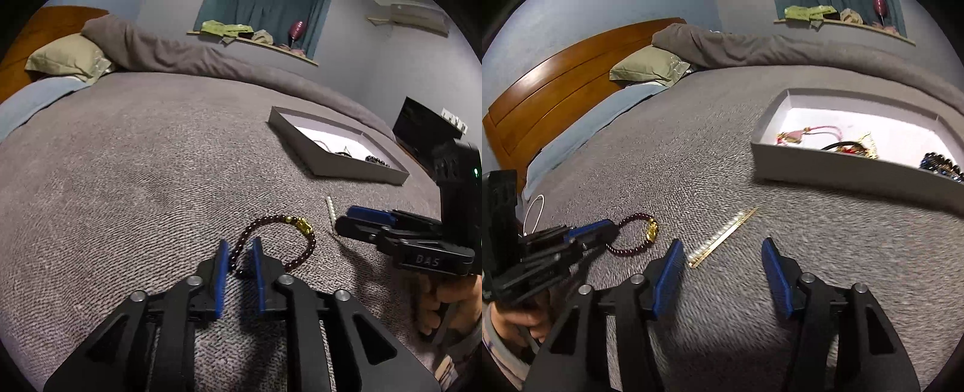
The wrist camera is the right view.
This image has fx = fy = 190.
What is the depth value of the green pillow at pixel 649,68?
A. 45.2cm B. 74.2cm
-> B. 74.2cm
Measure the grey jewelry box at pixel 844,172 to the spot at 800,244, straight line.
A. 3.3cm B. 6.2cm
-> B. 6.2cm
need distance the green pillow at pixel 649,68 to the spot at 777,168
A. 97.8cm B. 215.1cm C. 472.9cm
-> A. 97.8cm
Distance of the grey jewelry box at pixel 844,172 from the lens?
A. 11.3cm B. 21.6cm
-> A. 11.3cm
How far into the scene is the spot at 777,168, counting from the camera?
A. 8.9cm B. 14.3cm
-> B. 14.3cm
